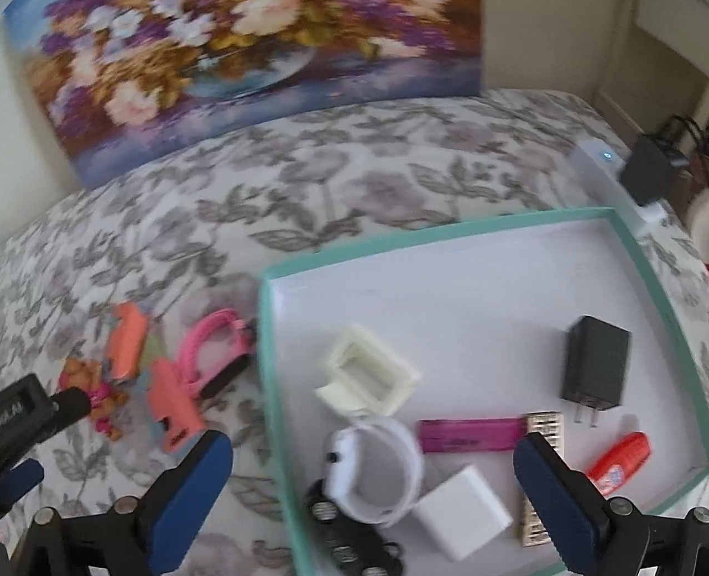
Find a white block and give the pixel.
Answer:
(461, 511)

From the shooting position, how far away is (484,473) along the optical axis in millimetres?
169

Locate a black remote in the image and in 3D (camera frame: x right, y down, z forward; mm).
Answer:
(353, 547), at (-2, 130, 135)

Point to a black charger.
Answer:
(594,367)

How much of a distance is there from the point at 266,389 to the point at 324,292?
0.282 feet

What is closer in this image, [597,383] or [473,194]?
[597,383]

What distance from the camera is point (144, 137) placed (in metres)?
0.372

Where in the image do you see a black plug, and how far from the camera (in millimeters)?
(641, 171), 212 millimeters

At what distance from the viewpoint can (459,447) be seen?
0.172 m

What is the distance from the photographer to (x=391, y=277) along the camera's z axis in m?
0.244

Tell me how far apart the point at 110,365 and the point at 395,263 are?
242 mm

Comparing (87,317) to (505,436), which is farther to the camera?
(87,317)

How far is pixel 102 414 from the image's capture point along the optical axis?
0.661 ft

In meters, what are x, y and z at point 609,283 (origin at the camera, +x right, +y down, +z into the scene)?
(0.206, -0.011, 0.221)

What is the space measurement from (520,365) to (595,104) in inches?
21.29

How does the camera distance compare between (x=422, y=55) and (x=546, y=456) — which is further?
(x=422, y=55)

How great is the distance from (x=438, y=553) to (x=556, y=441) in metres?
0.096

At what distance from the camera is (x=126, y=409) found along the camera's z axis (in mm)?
221

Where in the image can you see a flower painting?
(254,38)

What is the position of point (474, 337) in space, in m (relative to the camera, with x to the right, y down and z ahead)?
(0.080, 0.032, 0.215)

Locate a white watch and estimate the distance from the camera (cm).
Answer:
(375, 470), 18.0 cm

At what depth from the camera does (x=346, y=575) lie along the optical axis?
13.1 cm

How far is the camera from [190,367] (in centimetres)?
22.3
